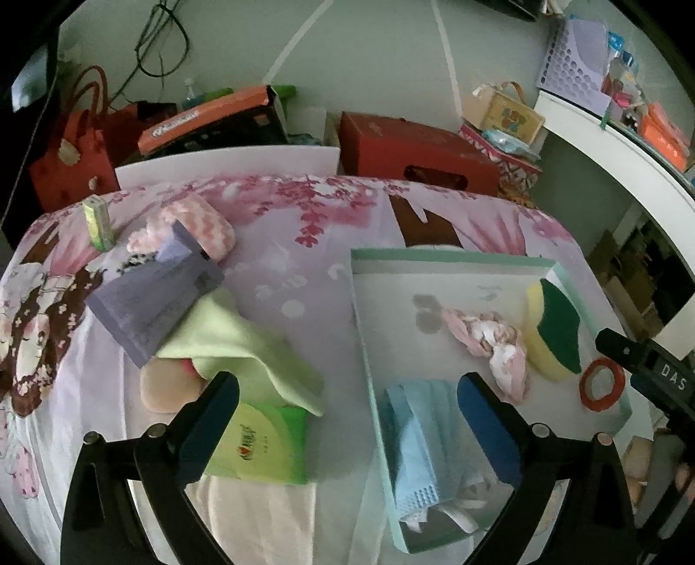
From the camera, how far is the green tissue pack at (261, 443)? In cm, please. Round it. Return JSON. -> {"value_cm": 13}
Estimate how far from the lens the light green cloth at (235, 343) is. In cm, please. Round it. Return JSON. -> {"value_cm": 13}
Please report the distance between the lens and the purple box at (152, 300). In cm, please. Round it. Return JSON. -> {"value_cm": 14}
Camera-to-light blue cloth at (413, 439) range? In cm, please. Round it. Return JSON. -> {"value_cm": 13}
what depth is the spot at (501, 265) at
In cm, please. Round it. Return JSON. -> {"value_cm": 27}
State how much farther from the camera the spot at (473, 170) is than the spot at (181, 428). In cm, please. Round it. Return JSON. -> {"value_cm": 41}
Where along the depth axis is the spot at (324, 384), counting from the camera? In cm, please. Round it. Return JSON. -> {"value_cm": 18}
